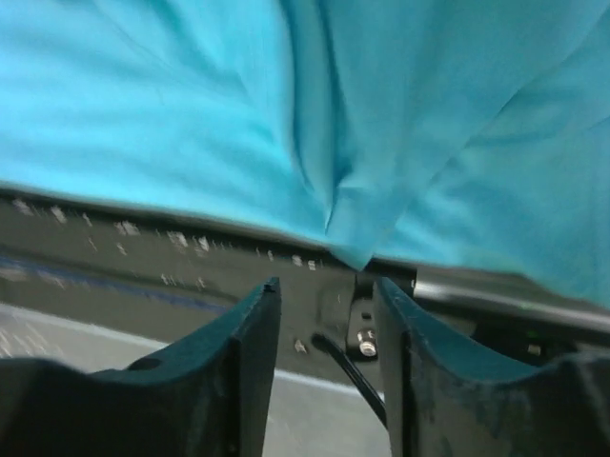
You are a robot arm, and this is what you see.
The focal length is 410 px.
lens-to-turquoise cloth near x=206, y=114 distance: 19 cm
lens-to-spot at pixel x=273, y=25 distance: 15 cm
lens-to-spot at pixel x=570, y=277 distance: 18 cm
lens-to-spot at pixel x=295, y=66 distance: 16 cm
